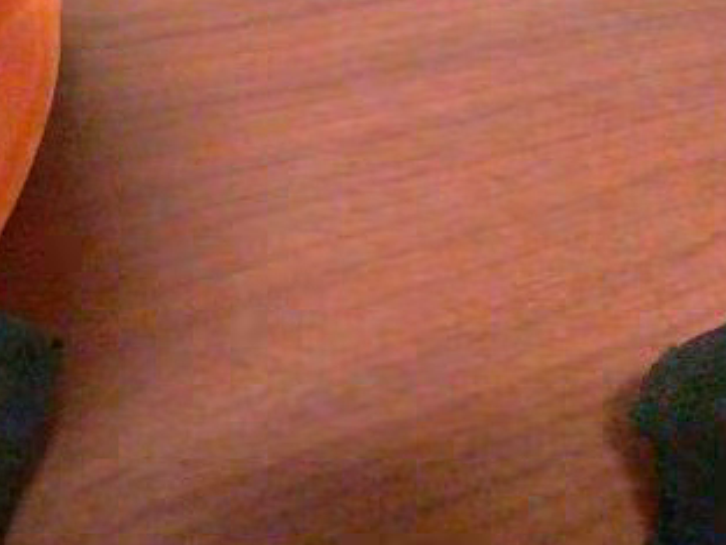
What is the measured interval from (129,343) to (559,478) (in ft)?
0.176

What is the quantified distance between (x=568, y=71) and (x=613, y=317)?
0.190ft

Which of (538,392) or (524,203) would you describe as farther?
(524,203)

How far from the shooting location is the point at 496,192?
0.143 m

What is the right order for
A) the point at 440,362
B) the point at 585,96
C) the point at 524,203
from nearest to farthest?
the point at 440,362, the point at 524,203, the point at 585,96

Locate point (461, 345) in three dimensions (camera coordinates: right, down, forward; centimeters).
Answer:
(1.2, 0.9, 12.1)

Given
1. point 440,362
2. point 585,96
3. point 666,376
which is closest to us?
point 666,376

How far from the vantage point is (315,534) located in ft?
0.330

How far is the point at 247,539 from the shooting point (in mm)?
99

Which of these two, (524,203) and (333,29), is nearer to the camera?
(524,203)

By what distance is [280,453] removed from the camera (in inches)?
4.19

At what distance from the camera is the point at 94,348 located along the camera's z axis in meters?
0.113

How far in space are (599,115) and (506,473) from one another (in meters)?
0.074

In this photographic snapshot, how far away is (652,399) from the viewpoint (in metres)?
0.100

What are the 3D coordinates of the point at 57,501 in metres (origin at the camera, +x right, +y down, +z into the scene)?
(-0.033, 0.025, 0.098)

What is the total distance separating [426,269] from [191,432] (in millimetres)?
41

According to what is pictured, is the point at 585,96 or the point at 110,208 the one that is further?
the point at 585,96

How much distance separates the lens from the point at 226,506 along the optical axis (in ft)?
0.332

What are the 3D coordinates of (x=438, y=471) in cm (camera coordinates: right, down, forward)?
(0.8, 2.3, 10.8)

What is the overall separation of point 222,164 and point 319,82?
1.08 inches

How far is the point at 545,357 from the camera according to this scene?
0.122m

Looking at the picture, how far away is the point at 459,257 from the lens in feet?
0.433
